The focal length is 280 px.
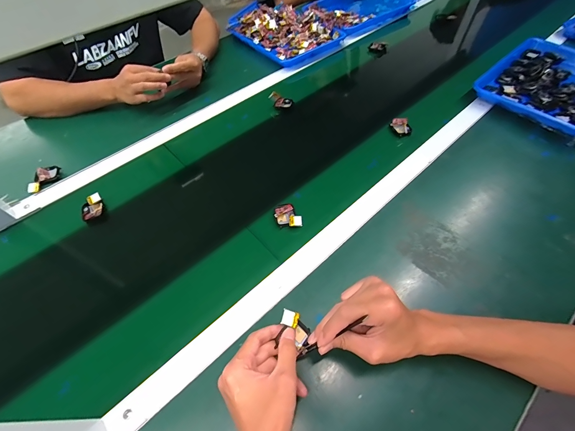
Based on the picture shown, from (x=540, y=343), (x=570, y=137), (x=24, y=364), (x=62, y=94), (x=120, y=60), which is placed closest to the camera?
(x=540, y=343)

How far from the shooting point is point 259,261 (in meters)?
0.473

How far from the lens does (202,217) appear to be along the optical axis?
2.957 feet

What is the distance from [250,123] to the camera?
0.694 m

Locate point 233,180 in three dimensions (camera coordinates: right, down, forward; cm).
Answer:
(-17.1, -11.1, 88.5)

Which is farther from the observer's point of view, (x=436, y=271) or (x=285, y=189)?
(x=285, y=189)

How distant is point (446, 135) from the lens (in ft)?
2.444

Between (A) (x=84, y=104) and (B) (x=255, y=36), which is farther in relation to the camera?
(B) (x=255, y=36)

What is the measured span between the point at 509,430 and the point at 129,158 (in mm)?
774

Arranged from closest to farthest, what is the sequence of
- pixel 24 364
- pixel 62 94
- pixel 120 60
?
pixel 24 364, pixel 62 94, pixel 120 60

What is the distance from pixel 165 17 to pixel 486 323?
3.548 feet

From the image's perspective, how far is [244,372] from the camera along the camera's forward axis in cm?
29.3

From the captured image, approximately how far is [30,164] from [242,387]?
0.652 meters

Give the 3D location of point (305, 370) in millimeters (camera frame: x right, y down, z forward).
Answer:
(23, 201, 362)

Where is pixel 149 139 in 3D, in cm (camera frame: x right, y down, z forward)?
(-32.0, -17.7, 65.1)

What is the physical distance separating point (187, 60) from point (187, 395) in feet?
2.244

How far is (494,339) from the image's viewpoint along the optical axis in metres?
0.318

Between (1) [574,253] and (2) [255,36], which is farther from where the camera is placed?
(2) [255,36]

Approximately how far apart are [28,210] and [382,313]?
2.123ft

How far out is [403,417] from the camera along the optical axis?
0.333 m

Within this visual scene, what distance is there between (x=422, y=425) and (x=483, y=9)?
2.059 meters

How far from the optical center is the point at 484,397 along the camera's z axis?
1.106 ft

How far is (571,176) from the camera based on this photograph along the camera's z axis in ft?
1.799
